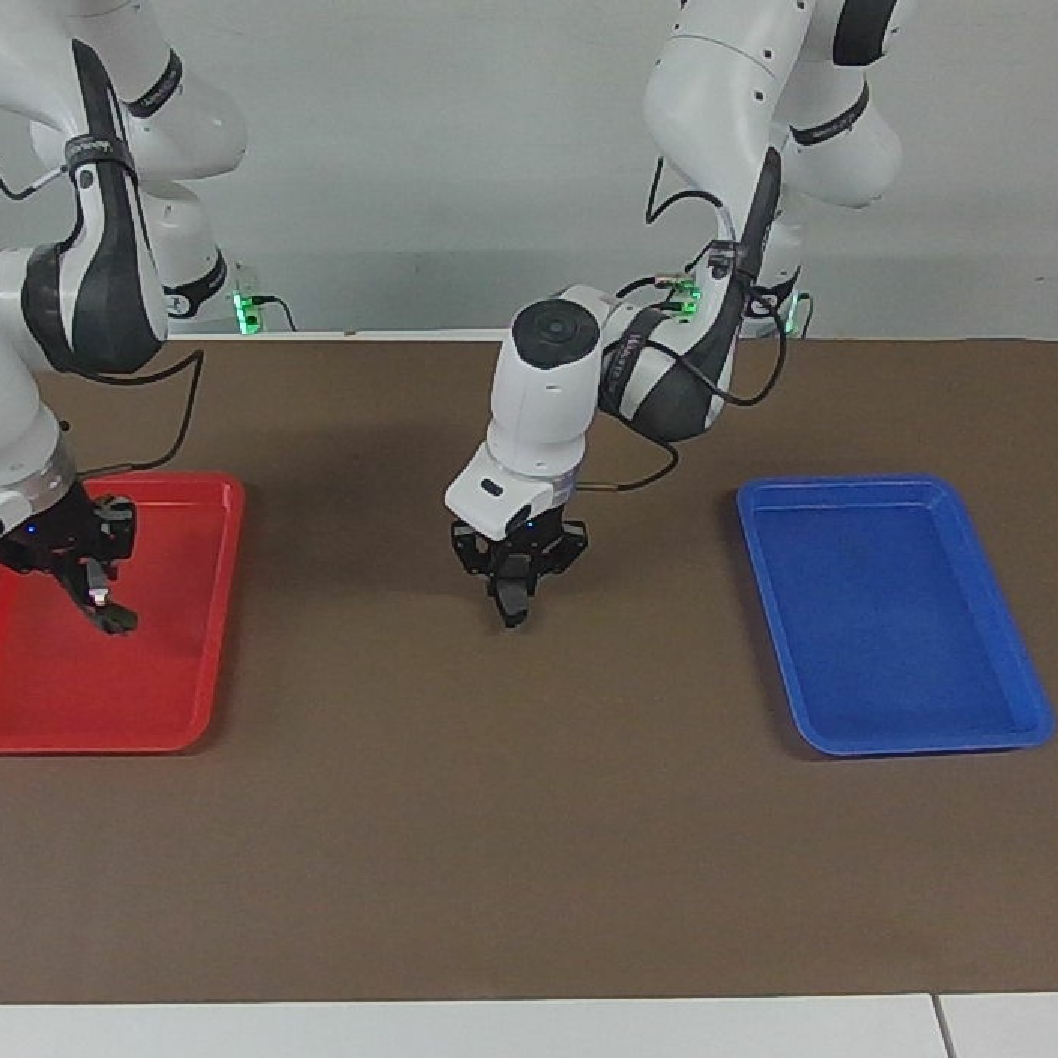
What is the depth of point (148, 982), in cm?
78.5
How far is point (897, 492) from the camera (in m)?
1.08
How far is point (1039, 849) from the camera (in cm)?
86.7
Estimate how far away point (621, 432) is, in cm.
115.3
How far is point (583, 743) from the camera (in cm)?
91.8
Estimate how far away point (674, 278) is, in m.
1.43
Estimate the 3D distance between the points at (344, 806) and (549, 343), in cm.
47.6
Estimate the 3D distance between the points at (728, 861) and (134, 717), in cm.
59.1
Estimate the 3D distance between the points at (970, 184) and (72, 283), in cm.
178.9
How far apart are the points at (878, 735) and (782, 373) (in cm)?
51.3
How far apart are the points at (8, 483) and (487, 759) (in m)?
0.50
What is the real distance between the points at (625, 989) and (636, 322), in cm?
56.9
